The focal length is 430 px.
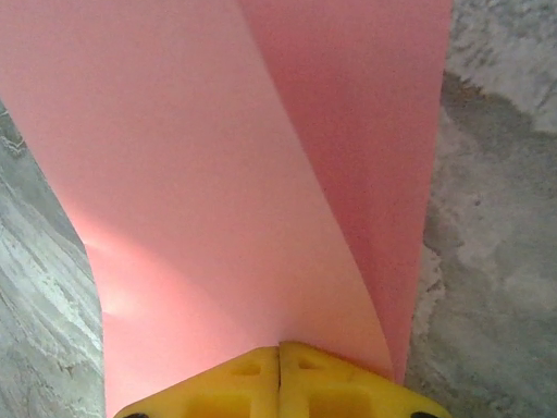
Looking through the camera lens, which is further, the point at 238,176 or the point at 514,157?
the point at 238,176

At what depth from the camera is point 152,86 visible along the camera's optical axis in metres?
0.101

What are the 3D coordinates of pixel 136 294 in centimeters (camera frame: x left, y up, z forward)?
(4.2, -2.5, 12.4)

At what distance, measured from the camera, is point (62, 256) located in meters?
0.153

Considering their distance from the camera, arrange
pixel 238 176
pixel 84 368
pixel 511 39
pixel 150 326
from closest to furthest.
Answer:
pixel 511 39
pixel 238 176
pixel 150 326
pixel 84 368

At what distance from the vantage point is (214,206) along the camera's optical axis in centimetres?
9.7

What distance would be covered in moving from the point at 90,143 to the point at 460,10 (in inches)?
4.03

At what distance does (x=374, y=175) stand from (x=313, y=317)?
32 millimetres

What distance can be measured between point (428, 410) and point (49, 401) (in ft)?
0.574

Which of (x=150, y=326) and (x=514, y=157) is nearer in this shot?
(x=514, y=157)

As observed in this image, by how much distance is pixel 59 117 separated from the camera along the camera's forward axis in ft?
0.435

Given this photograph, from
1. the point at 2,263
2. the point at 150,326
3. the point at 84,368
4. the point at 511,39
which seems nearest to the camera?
the point at 511,39

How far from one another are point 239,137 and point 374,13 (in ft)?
0.116

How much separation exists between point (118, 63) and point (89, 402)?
0.123 meters

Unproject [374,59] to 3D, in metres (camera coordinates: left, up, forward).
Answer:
(-0.016, 0.025, 0.072)

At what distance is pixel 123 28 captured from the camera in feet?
0.339

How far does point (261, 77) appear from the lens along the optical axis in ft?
0.273

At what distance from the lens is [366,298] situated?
0.263ft

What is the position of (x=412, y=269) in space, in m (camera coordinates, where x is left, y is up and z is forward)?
(-0.024, -0.011, 0.075)

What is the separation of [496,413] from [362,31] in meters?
0.068

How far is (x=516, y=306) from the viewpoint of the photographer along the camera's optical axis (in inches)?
2.59

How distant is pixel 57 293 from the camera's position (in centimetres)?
16.0
